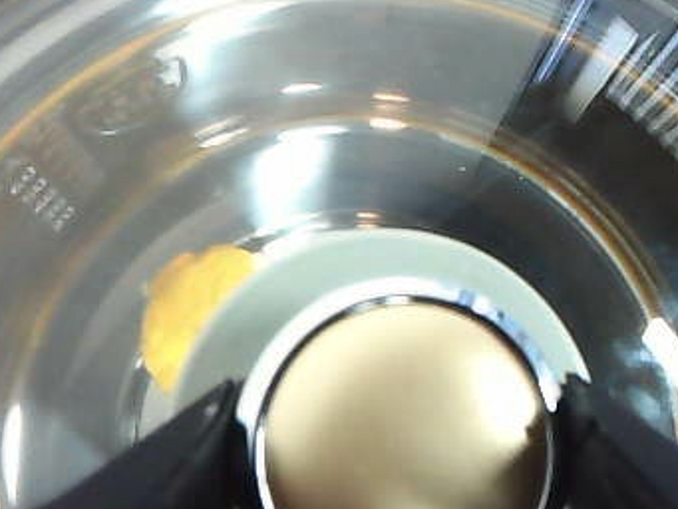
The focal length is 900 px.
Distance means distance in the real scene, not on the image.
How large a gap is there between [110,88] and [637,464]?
14.4 cm

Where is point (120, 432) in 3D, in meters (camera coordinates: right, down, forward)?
(-0.054, 0.044, 0.230)

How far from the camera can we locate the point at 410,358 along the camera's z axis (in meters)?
0.116

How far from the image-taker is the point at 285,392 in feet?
0.377

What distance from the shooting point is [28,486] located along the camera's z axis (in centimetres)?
21.6

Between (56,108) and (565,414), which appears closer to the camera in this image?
(565,414)

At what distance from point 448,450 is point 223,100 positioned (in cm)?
12.4

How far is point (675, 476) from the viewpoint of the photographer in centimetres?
9.6

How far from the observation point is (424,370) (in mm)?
116

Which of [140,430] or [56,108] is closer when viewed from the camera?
[56,108]

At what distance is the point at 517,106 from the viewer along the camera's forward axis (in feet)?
0.716

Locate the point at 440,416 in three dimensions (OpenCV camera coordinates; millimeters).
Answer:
(13, 21, 115)

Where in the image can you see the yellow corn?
(195,303)

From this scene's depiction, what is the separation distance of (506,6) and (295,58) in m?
0.051

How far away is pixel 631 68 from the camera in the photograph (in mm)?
205

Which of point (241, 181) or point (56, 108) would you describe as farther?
point (241, 181)

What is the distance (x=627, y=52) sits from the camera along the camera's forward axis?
204 mm

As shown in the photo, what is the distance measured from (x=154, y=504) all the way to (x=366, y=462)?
28 mm
